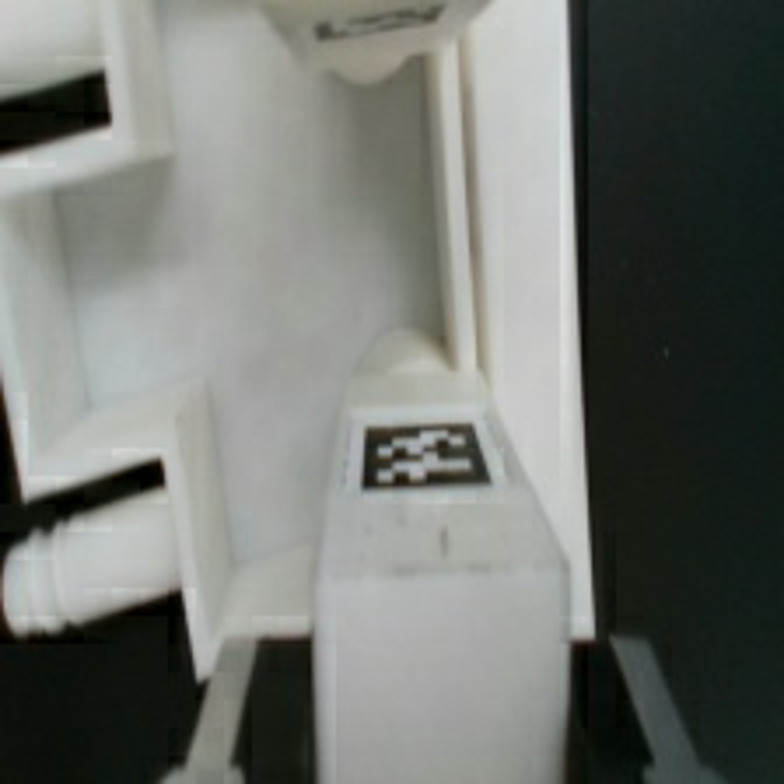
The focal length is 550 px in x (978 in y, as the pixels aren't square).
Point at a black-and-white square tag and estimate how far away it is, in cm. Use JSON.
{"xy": [411, 456], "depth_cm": 8.5}
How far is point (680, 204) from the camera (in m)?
0.153
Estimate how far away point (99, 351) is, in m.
0.145
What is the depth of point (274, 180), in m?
0.143
